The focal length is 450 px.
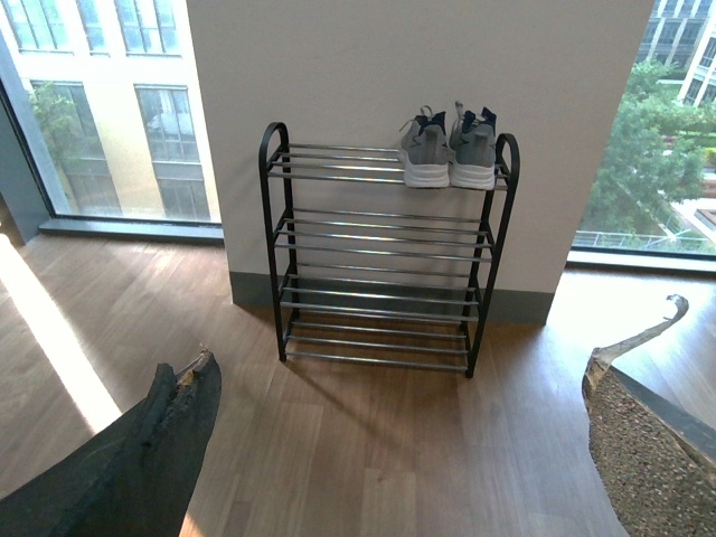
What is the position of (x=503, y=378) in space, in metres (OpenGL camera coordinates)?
(0.343, -0.243, -1.046)

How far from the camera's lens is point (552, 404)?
986 mm

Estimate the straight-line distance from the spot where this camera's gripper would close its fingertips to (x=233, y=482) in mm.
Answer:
851

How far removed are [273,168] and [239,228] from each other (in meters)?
0.224

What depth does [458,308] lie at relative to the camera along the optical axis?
126.2 cm

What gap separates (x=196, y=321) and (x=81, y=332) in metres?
0.297

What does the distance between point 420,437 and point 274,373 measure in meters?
0.368

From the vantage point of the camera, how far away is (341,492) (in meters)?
0.820

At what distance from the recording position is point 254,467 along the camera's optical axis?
85.6cm

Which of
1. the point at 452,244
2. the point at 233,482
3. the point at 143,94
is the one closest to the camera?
the point at 233,482

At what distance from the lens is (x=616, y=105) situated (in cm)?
92.3

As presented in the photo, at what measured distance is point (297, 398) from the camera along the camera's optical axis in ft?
3.250

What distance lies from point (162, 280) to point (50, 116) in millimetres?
725

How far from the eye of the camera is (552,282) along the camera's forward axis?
118.3cm

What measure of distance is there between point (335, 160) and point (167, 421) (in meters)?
1.003

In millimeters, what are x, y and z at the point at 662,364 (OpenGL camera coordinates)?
(753, -220, -1092)

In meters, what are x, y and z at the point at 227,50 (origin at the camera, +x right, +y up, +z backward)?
(-0.269, 0.463, -0.916)

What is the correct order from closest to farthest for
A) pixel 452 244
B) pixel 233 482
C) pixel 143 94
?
pixel 233 482
pixel 452 244
pixel 143 94

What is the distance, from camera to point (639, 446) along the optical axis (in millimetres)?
79

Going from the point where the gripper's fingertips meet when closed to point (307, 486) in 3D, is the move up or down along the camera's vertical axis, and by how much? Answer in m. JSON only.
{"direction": "down", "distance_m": 0.372}

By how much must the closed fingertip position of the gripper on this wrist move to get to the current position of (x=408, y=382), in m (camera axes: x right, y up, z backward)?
(0.110, -0.227, -0.935)

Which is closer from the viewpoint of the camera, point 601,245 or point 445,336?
point 445,336

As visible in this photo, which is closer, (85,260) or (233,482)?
(233,482)

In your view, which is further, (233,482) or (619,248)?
(619,248)

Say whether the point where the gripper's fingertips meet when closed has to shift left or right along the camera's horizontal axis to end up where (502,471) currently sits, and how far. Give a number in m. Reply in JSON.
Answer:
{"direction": "right", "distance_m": 0.271}

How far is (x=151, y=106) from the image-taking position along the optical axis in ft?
4.848

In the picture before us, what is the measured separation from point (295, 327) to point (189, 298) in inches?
14.07
